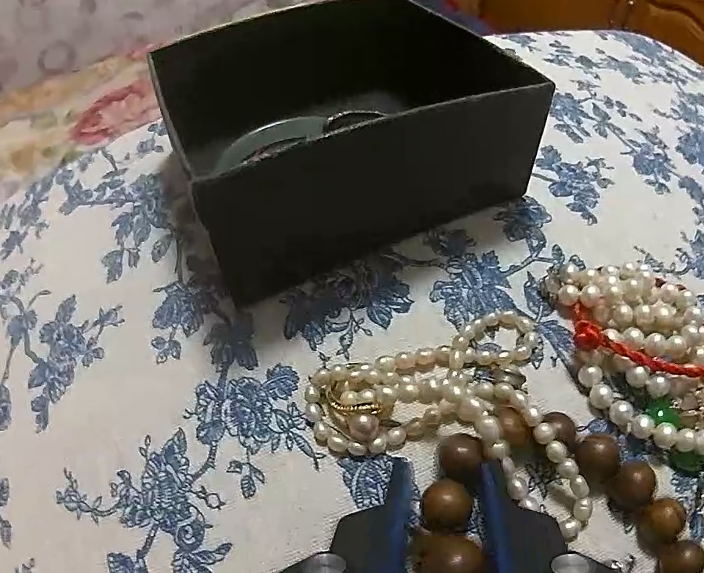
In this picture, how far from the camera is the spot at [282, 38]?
0.22 m
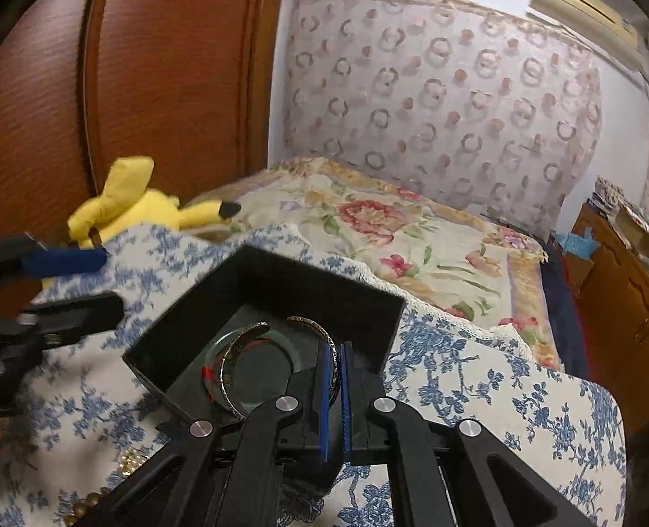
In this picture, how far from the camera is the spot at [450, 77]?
1.34 m
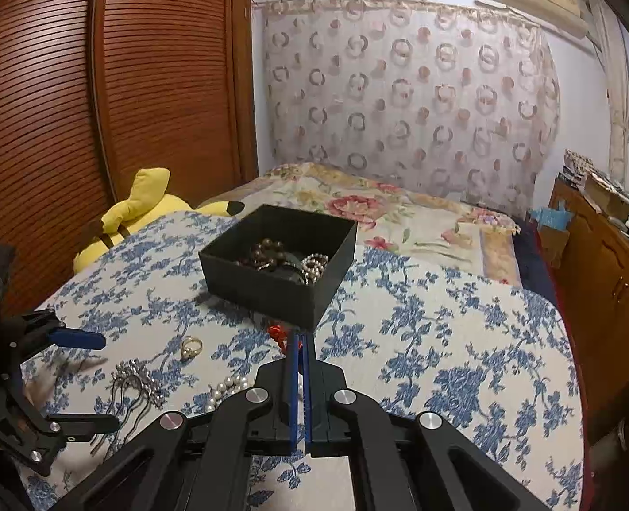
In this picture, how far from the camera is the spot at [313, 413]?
0.07 m
